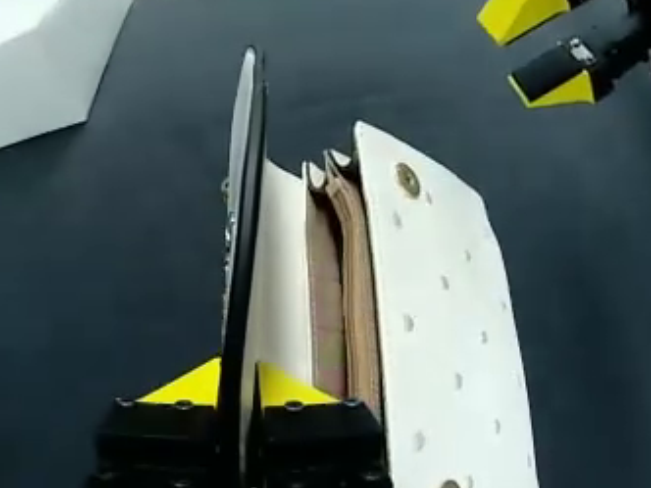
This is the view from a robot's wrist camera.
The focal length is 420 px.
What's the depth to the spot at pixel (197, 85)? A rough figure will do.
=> The spot at pixel (197, 85) sits about 18 inches away.
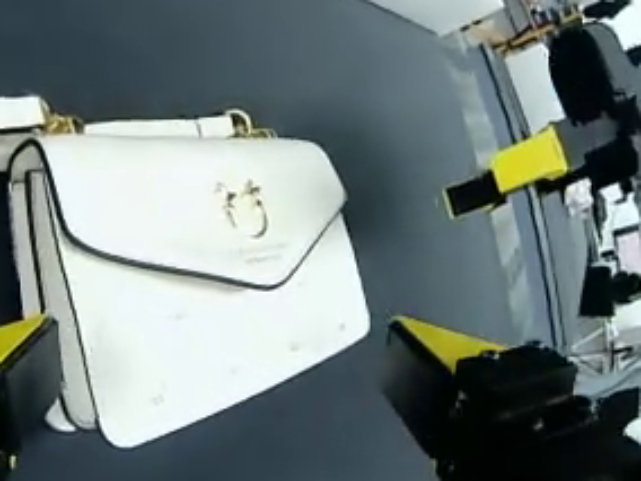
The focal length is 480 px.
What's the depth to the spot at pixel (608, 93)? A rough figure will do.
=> The spot at pixel (608, 93) sits about 11 inches away.
